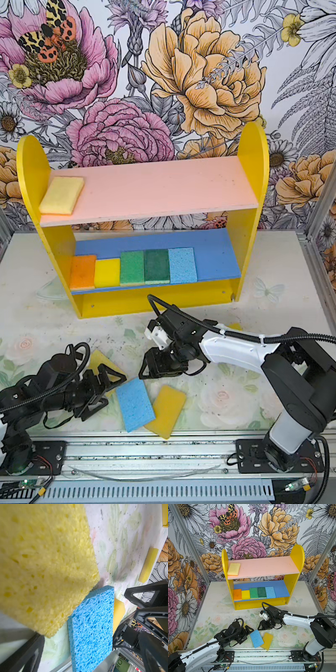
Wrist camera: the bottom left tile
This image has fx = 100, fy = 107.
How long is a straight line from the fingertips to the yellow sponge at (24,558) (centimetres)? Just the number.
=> 8.3
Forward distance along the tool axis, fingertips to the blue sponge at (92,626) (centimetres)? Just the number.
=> 3.1
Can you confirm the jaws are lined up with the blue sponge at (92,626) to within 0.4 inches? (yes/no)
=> no
